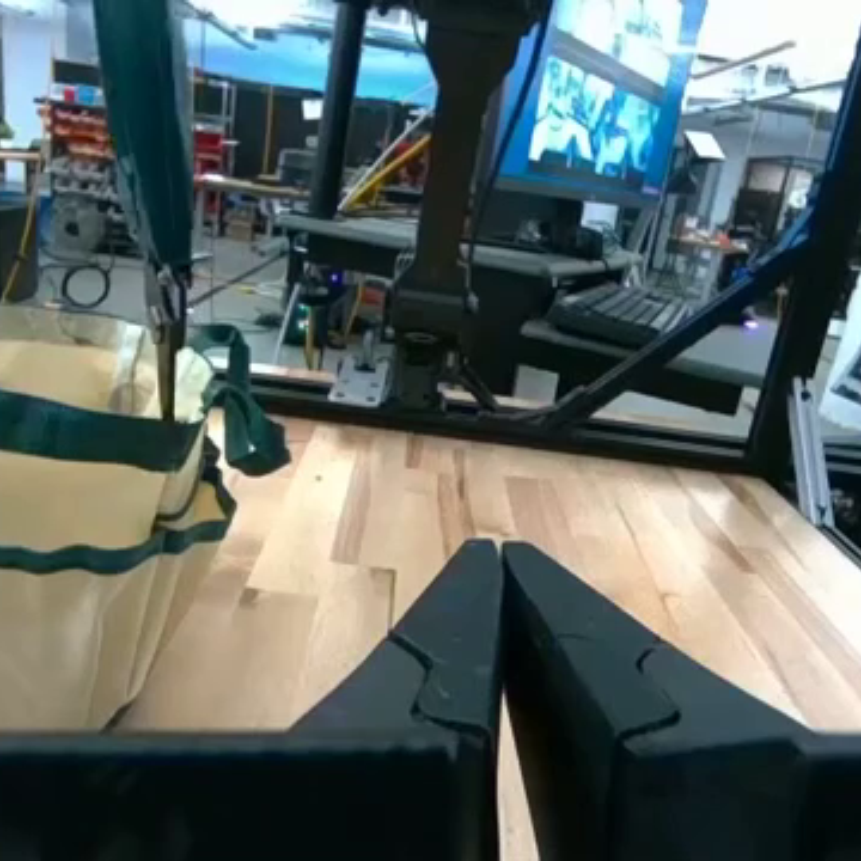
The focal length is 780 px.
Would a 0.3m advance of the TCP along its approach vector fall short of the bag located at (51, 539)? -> No.
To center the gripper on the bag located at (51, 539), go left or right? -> Confirmed: left.
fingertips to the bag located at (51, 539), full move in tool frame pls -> It's 0.158m to the left, 0.084m down and 0.171m forward in the gripper's frame.
